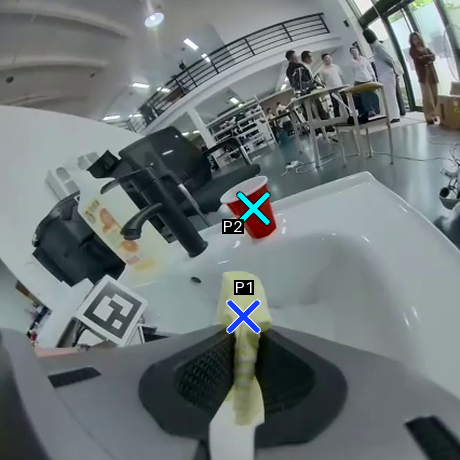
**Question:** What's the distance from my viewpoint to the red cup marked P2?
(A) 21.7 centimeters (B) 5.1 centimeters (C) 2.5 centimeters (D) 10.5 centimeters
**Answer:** A

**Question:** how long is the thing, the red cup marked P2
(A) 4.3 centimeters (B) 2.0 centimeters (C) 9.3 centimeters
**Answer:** C

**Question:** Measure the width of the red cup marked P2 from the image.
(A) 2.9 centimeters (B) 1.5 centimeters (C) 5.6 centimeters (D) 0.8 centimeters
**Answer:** C

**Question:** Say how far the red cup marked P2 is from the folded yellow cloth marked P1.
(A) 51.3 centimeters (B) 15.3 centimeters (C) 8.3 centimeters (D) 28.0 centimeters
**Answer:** B

